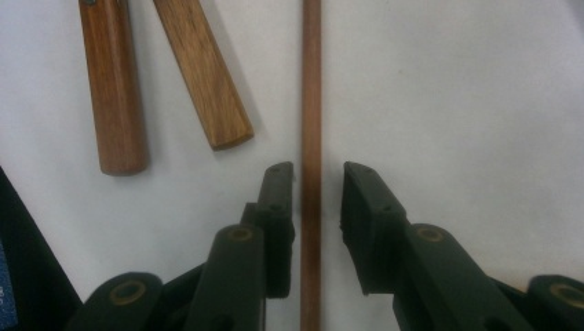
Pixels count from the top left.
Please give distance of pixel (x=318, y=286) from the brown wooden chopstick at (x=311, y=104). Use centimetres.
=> 6.9 centimetres
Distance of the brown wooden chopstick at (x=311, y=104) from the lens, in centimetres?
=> 11.1 centimetres
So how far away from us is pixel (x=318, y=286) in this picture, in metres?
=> 0.115 metres
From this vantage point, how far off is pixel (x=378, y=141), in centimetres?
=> 11.4 centimetres
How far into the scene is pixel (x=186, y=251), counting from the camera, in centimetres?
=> 11.8 centimetres
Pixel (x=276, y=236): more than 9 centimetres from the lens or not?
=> Nope
